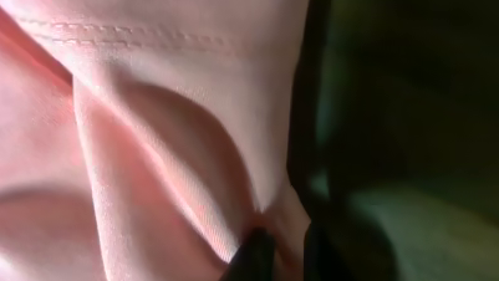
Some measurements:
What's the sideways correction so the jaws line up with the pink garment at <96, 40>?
44 mm to the left.

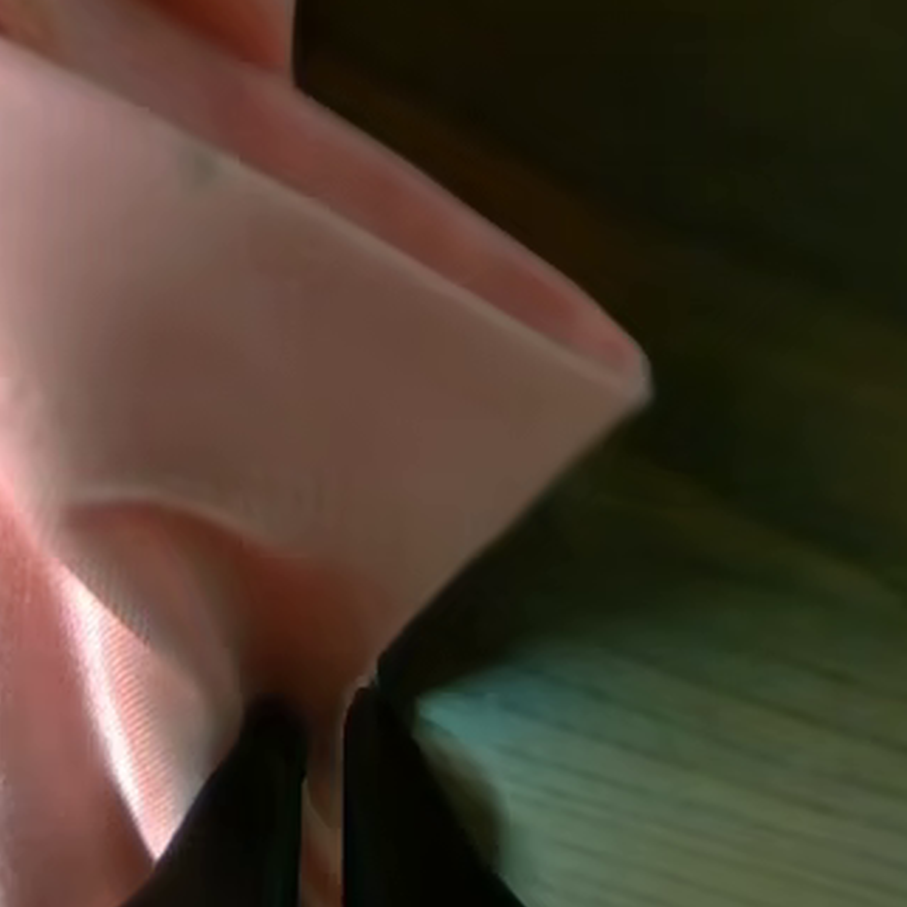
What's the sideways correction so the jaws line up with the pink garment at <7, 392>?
30 mm to the left.

